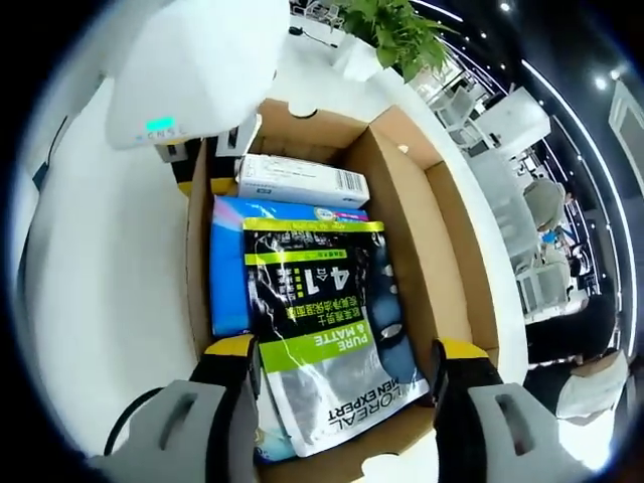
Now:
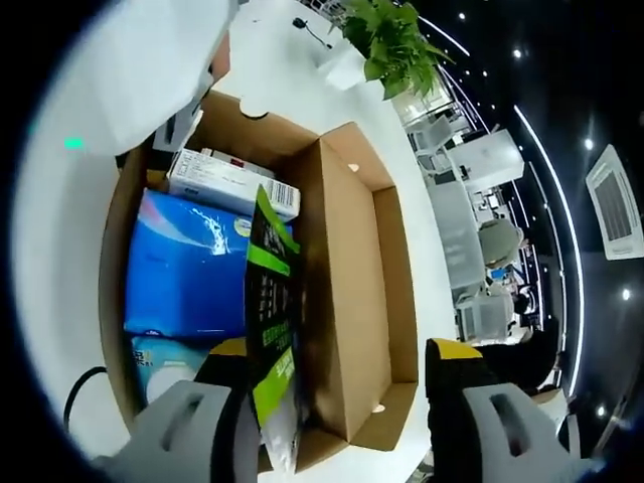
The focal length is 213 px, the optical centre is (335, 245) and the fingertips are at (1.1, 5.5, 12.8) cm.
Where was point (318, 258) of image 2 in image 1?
[400, 236]
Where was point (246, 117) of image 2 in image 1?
[296, 117]
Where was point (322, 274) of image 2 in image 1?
[405, 249]
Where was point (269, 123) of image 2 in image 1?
[320, 119]
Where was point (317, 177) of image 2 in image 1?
[377, 162]
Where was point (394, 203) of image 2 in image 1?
[447, 177]
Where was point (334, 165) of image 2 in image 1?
[389, 148]
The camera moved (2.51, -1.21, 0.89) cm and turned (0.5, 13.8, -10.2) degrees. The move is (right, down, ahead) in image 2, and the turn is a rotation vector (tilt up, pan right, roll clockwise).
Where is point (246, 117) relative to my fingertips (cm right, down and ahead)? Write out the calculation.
Same point in image 1: (296, 117)
Lens distortion: too large to triangulate
Estimated depth ≈ 15.0 cm
Right of the camera ≈ -7.9 cm
Down from the camera ≈ -11.4 cm
From the fingertips = (right, down, depth) − fingertips = (-7.9, -11.4, 15.0) − (1.1, 5.5, 12.8) = (-9.0, -16.9, 2.2) cm
Would closing now pinch that exact spot? no
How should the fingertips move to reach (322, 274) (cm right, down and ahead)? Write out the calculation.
Same point in image 1: (405, 249)
Lens distortion: too large to triangulate
Estimated depth ≈ 16.4 cm
Right of the camera = (x − centre x) × depth / focal length = (322 − 335) × 16.4 / 213 = -1.0 cm
Down from the camera = (y − centre y) × depth / focal length = (274 − 245) × 16.4 / 213 = 2.2 cm
From the fingertips = (right, down, depth) − fingertips = (-1.0, 2.2, 16.4) − (1.1, 5.5, 12.8) = (-2.1, -3.3, 3.6) cm
Would closing now pinch that exact spot? no
